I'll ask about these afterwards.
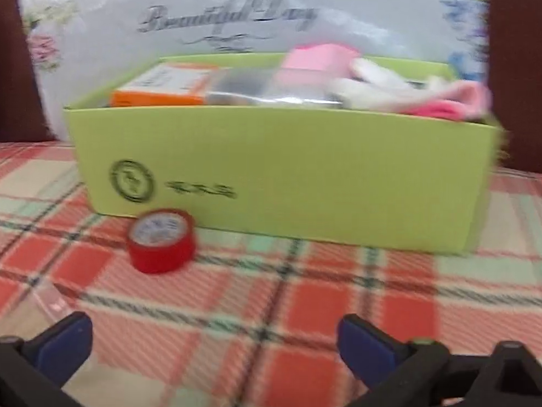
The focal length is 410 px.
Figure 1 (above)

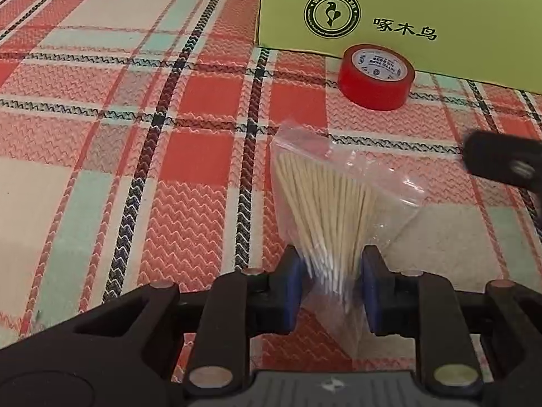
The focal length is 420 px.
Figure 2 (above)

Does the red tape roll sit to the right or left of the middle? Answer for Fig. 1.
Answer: Left
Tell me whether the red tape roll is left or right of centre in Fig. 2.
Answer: Right
